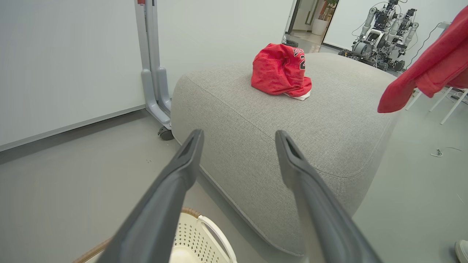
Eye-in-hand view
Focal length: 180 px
Query: To get to the basket at (x=197, y=247) in this view, which way must the red garment at (x=278, y=79) slide, left or right?
Result: Left
Query: Is the width of the red garment at (x=278, y=79) small enough for fingers that open to 50 mm? Reply YES or NO.
Result: NO
Query: Moving the basket at (x=197, y=247) toward the red garment at (x=278, y=79): up or down, as seen in the picture?
Result: Up
